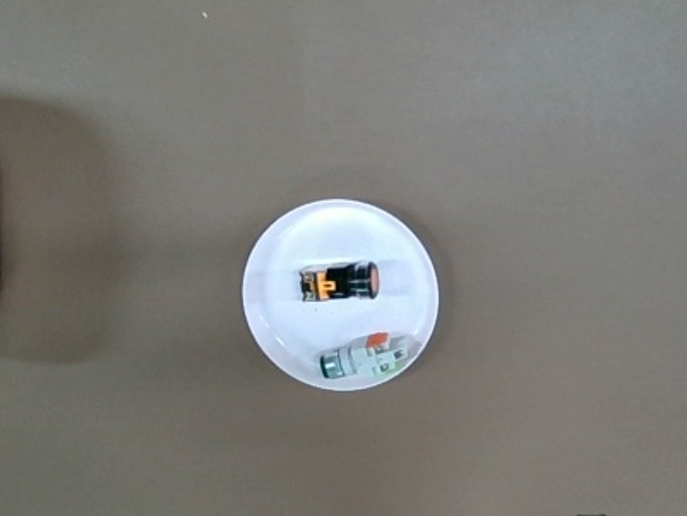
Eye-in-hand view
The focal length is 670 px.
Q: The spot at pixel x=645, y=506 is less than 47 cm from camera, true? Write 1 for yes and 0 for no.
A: 0
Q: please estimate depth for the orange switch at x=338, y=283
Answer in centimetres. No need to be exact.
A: 62 cm.
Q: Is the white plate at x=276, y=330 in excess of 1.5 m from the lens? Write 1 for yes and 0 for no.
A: 0
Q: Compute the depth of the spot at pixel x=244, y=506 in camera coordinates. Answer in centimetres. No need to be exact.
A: 70 cm.
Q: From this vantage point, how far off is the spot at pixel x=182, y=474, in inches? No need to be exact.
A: 28 in.
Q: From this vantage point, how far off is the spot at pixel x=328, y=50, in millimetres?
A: 606 mm.
